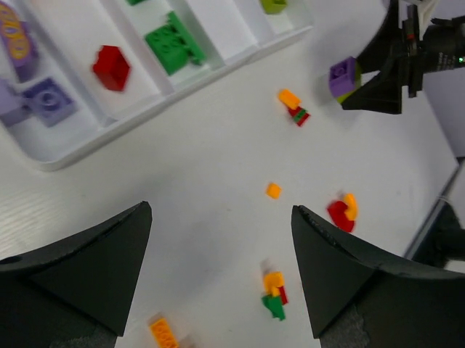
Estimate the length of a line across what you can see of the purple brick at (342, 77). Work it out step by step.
Real size ≈ 3.8 cm
Edges: (329, 77), (355, 77)
Size in pixels = 355 - 329 = 26 px
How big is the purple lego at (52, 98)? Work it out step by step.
Real size ≈ 3.3 cm
Edges: (33, 112), (64, 91)
Size in pixels = √((64 - 33)² + (112 - 91)²) = 37 px
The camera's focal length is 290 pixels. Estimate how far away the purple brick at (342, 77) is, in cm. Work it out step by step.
Depth = focal length · real size / size in pixels = 290 · 3.8 / 26 = 42.4 cm
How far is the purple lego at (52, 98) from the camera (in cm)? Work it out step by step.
Depth = focal length · real size / size in pixels = 290 · 3.3 / 37 = 25.9 cm
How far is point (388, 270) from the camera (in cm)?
6.7
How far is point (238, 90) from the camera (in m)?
0.396
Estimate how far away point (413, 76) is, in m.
0.332
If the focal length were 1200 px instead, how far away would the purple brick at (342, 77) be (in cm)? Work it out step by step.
Depth = focal length · real size / size in pixels = 1200 · 3.8 / 26 = 175.4 cm
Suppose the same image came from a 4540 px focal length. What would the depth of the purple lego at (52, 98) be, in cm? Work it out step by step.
Depth = focal length · real size / size in pixels = 4540 · 3.3 / 37 = 404.9 cm
